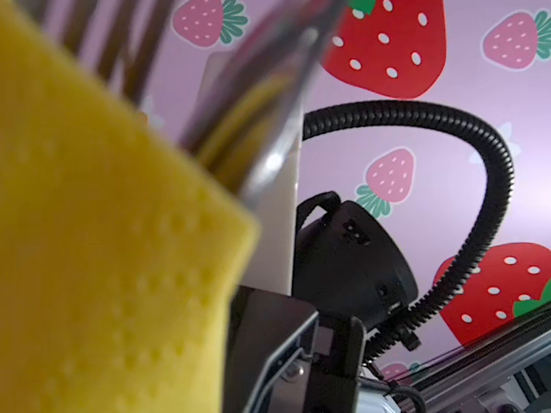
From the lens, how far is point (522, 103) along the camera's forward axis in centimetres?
78.4

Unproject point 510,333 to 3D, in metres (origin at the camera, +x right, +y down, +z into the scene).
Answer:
(0.302, 0.168, 0.819)

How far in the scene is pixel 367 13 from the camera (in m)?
0.728

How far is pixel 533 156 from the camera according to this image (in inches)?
31.47

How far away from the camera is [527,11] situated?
0.766 metres

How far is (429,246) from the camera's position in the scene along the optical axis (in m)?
0.791

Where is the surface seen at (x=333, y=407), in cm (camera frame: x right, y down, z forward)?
(1.8, 6.6, 18.7)

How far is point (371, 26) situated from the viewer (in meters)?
0.731

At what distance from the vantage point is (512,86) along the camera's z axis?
2.551 ft

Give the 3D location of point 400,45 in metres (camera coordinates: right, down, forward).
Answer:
(0.143, -0.190, 0.742)

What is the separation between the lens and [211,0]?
68.6 centimetres

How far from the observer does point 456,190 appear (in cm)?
78.6
